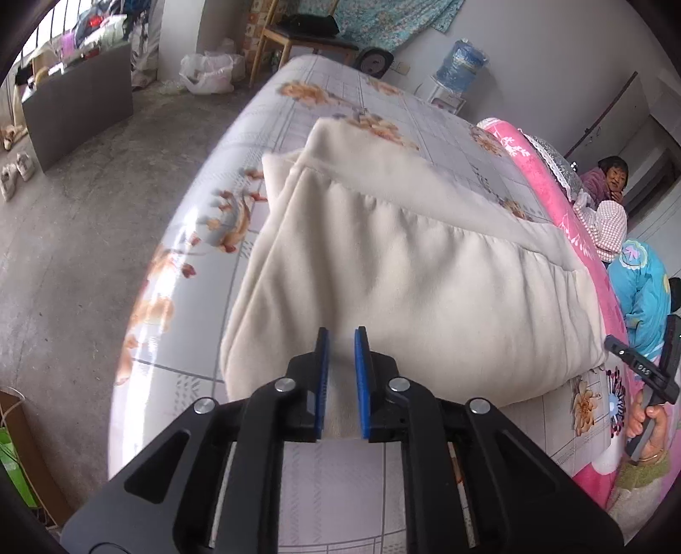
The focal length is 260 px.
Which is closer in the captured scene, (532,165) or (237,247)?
(237,247)

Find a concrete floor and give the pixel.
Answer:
(85, 239)

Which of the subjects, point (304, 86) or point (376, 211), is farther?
point (304, 86)

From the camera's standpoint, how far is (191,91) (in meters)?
0.952

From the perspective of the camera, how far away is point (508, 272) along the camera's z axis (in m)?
0.173

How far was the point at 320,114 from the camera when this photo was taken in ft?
0.933

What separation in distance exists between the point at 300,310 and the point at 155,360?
88mm

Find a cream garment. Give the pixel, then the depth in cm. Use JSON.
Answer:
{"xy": [404, 273], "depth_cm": 16.1}

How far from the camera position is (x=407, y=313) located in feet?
0.493

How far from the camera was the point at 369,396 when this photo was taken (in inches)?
2.99

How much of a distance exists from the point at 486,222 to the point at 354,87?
357mm

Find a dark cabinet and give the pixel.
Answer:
[81, 98]

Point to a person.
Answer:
(613, 179)

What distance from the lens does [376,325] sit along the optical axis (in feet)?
0.469

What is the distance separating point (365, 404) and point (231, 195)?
0.168m

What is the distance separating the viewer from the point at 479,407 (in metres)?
0.066

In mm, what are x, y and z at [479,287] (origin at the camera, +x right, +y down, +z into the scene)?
(95, 11, 164)

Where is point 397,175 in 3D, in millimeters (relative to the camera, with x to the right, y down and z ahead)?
(48, -82, 212)

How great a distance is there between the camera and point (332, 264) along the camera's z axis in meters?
0.149

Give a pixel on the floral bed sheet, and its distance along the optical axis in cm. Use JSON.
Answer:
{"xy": [366, 94], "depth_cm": 39.3}

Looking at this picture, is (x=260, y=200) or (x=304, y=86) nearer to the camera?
(x=260, y=200)

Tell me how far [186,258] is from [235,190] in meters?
0.066
